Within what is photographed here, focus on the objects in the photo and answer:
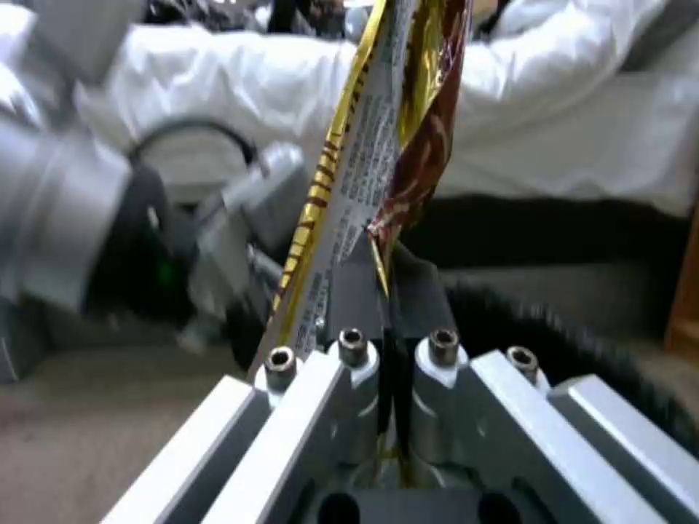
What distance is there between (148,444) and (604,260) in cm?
105.5

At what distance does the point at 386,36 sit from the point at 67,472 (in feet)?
2.398

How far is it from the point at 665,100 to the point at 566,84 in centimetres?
26.7

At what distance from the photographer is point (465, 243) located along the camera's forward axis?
0.799 meters

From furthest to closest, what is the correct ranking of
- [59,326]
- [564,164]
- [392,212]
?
[59,326] > [564,164] > [392,212]

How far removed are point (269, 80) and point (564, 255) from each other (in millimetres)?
732

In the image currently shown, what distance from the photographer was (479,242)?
0.802 metres

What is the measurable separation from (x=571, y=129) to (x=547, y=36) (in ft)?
0.504

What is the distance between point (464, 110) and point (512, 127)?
11.4 centimetres

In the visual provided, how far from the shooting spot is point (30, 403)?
722 millimetres

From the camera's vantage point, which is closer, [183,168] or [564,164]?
[183,168]

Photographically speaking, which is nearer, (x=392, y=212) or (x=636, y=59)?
(x=392, y=212)

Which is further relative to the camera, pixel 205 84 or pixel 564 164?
pixel 564 164

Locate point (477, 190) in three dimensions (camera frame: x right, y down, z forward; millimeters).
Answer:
(266, -113, 733)

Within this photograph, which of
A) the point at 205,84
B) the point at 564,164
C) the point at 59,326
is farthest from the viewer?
the point at 59,326

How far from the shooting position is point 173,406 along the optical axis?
2.332ft

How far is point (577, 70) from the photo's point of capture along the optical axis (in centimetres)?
69.0

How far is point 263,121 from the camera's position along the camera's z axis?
0.630 meters

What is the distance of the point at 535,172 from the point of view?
0.742 meters

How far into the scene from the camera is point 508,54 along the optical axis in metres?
0.700

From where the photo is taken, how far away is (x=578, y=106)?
72.5cm

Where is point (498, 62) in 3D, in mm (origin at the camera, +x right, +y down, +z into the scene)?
(293, -295, 689)

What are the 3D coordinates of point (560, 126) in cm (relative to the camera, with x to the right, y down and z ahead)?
(43.8, -21.3, 72.8)
